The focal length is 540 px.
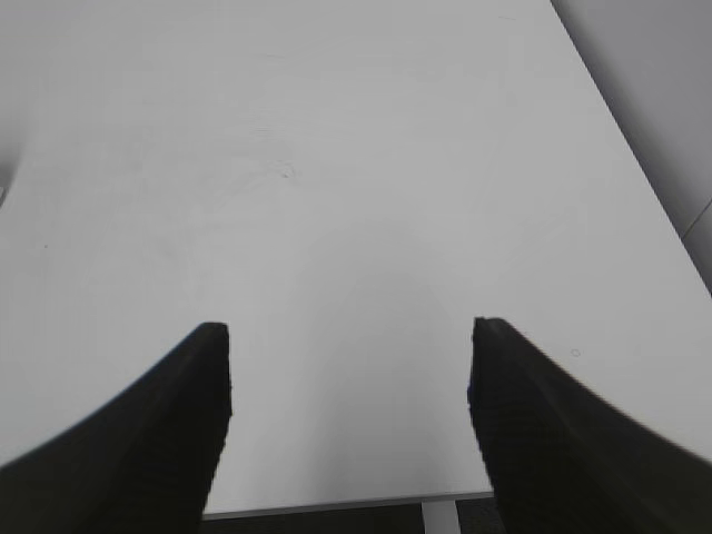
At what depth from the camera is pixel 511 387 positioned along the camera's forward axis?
96mm

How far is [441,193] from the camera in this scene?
47.3 centimetres

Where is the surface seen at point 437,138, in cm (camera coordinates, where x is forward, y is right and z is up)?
(51.5, 7.5, 10.2)

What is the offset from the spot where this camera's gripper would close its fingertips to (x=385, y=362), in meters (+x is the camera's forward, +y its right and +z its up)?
(0.256, 0.020, -0.054)

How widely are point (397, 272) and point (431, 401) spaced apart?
0.340 ft

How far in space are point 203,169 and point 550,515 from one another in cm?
44.6

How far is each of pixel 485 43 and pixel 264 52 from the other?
0.799ft

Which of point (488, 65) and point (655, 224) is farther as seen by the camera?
point (488, 65)

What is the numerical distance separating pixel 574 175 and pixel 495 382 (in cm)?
43.1

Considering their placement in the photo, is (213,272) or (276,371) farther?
(213,272)

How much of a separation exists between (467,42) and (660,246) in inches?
11.98

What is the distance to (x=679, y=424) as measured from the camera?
358mm

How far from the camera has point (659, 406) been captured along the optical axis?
0.365 meters

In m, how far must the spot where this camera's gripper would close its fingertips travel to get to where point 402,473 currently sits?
0.243

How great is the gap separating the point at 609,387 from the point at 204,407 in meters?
0.342

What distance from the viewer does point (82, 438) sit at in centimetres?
7.6

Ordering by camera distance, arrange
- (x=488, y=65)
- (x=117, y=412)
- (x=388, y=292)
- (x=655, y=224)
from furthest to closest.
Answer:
1. (x=488, y=65)
2. (x=655, y=224)
3. (x=388, y=292)
4. (x=117, y=412)

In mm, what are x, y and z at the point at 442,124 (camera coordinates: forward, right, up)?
(527, 80, 118)

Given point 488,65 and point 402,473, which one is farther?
point 488,65

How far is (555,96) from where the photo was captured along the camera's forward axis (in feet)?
1.825

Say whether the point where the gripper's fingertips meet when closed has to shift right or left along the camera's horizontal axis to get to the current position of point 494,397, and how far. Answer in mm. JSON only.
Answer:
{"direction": "right", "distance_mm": 27}

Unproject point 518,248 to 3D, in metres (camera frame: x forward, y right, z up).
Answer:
(0.439, 0.129, -0.002)

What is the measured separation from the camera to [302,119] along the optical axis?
52.5 cm

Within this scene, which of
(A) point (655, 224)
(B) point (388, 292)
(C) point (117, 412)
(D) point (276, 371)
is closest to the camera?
(C) point (117, 412)

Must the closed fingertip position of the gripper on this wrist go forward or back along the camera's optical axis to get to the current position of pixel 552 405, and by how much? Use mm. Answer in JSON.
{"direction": "back", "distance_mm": 38}

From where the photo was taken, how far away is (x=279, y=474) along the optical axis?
1.089ft

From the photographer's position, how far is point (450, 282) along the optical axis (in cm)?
41.9
